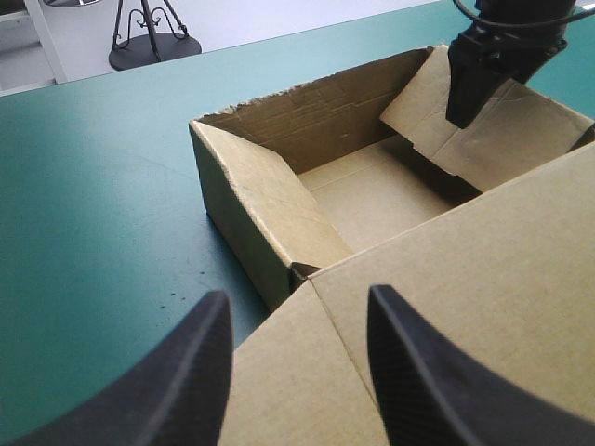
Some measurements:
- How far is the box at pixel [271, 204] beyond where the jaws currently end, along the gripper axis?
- 21.1 cm
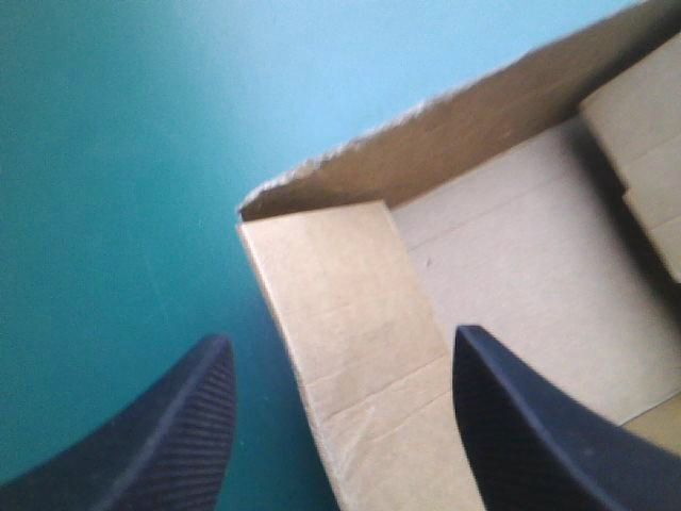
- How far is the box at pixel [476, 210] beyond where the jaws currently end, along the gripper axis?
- 21.0 cm
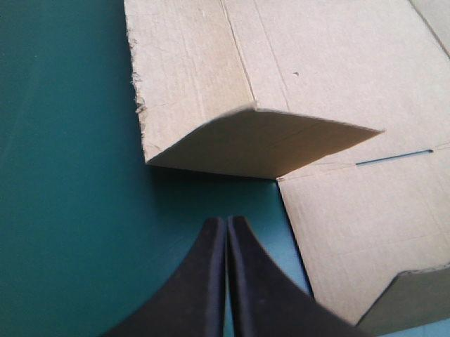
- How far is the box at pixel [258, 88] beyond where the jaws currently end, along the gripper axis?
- 18.9 cm
